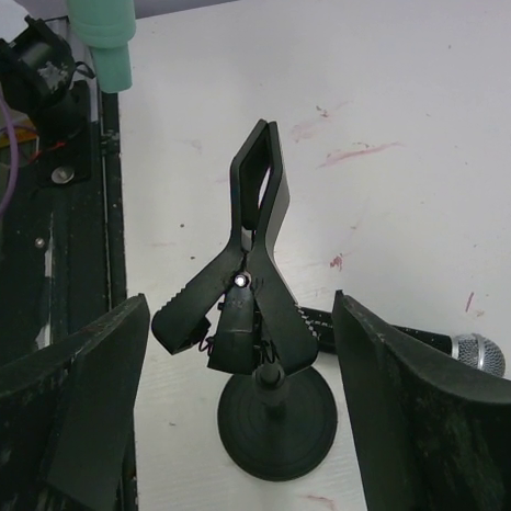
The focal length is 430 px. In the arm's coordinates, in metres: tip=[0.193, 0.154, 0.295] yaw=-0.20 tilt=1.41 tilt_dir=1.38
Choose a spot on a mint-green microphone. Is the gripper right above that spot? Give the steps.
Mint-green microphone: at (100, 9)
Where the gripper would land: (240, 307)
Gap right in the picture ≈ -0.064 m
Gap up in the picture ≈ 0.140 m
Picture right, in the arm's axes = (cos(yaw), sin(yaw)) = (cos(-0.20), sin(-0.20)) = (0.980, -0.199)
Picture up, in the arm's axes = (-sin(yaw), cos(yaw)) = (0.199, 0.980)
Move = gap right × picture right + gap up × picture up = -0.064 × (0.980, -0.199) + 0.140 × (0.199, 0.980) = (-0.035, 0.150) m
New position = tip + move = (0.193, 0.154) + (-0.035, 0.150) = (0.158, 0.304) m
Distance to move = √((-0.035)² + 0.150²) = 0.154 m
Lined up (within 0.02 m)? 0.154 ≥ 0.02, so no
